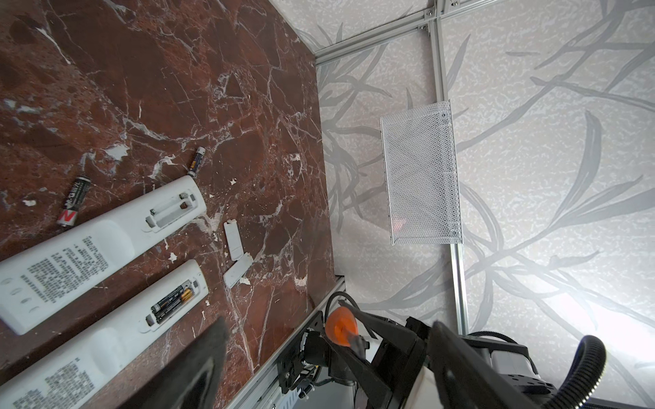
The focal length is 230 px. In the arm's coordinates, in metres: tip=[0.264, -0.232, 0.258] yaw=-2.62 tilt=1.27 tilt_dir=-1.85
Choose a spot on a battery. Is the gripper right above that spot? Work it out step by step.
Battery: pixel (67, 217)
Where the gripper would land: (52, 306)
Offset right in the picture ~ -0.002 m
Offset up in the picture ~ 0.066 m
Picture right, in the arm's axes = (cos(yaw), sin(yaw)) = (cos(-2.62), sin(-2.62)) = (-0.867, -0.498)
Picture up, in the arm's axes = (-sin(yaw), cos(yaw)) = (0.498, -0.867)
Move = offset right * picture right + offset up * picture up = -0.002 * (-0.867, -0.498) + 0.066 * (0.498, -0.867) = (0.035, -0.056) m
New position = tip + move = (0.264, -0.232) + (0.035, -0.056) = (0.299, -0.288) m
Distance to move = sqrt(0.035**2 + (-0.056)**2) = 0.066 m
Lined up (within 0.02 m)? 0.066 >= 0.02, so no
